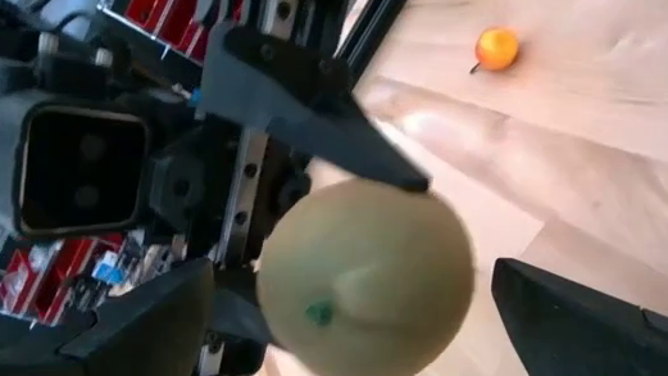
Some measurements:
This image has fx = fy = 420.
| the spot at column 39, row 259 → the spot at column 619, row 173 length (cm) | 533.2 |
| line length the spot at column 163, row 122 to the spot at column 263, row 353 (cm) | 12.3 |
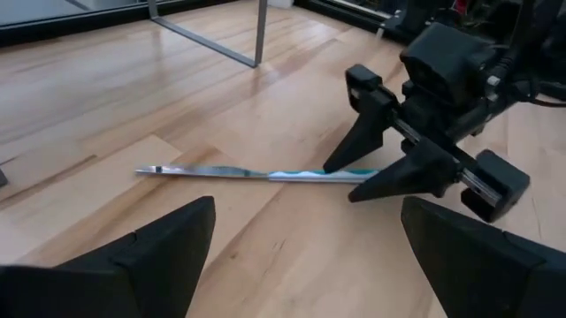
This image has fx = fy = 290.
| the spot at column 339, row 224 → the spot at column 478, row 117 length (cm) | 14.8 |
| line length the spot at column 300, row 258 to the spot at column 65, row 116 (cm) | 26.3 |
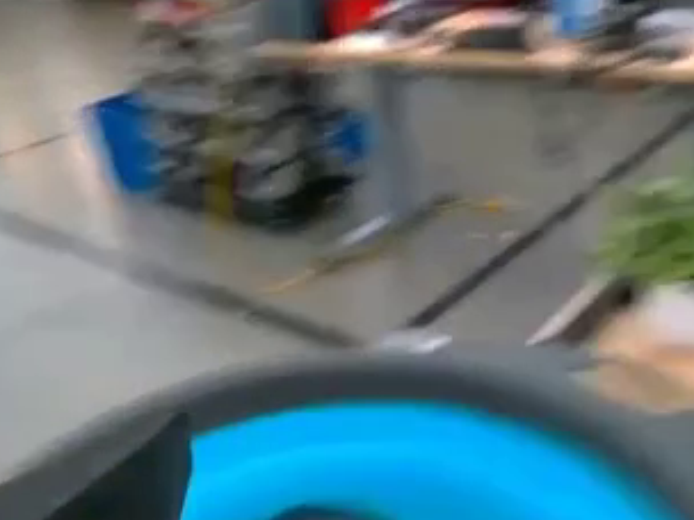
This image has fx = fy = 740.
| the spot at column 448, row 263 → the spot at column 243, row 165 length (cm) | 102.4 |
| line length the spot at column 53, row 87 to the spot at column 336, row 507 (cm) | 546.0 |
